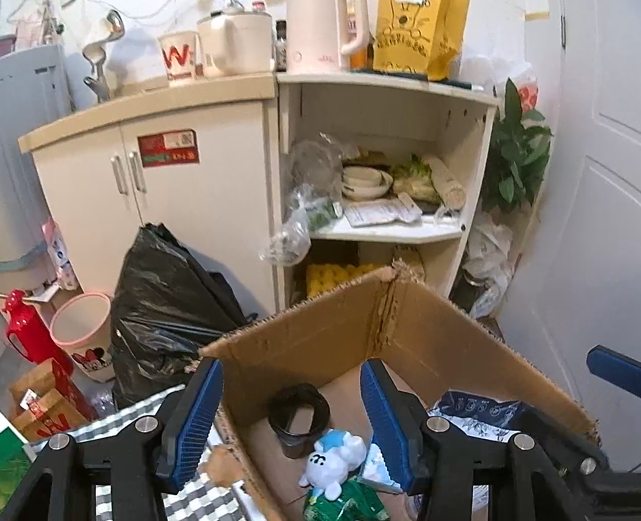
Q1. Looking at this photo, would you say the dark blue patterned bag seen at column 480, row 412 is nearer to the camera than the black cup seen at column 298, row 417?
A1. Yes.

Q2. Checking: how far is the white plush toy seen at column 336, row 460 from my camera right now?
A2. 242 millimetres.

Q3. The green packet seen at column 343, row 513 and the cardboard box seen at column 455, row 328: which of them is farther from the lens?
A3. The cardboard box.

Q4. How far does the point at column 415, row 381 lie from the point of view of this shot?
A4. 346 millimetres.

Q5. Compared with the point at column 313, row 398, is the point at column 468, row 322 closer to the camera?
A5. Yes.

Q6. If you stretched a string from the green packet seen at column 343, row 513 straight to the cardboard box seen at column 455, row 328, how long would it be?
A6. 203 millimetres.

